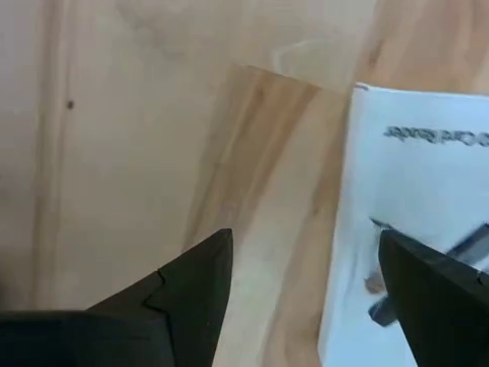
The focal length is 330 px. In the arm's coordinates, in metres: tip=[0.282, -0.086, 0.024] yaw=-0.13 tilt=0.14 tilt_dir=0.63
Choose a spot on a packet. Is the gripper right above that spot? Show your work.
Packet: at (458, 213)
Going straight down, the gripper lands at: (298, 221)
Gap right in the image ≈ 0.058 m
Gap up in the image ≈ 0.006 m
Image right, in the arm's axes = (cos(yaw), sin(yaw)) = (cos(-0.13), sin(-0.13)) = (0.992, -0.130)
Image up, in the arm's axes = (-sin(yaw), cos(yaw)) = (0.130, 0.992)
Move = gap right × image right + gap up × image up = 0.058 × (0.992, -0.130) + 0.006 × (0.130, 0.992) = (0.058, -0.002) m
Goal = tip + move = (0.282, -0.086) + (0.058, -0.002) = (0.340, -0.088) m
Distance to move = √(0.058² + (-0.002)²) = 0.058 m
Lined up (within 0.02 m)? 0.058 ≥ 0.02, so no
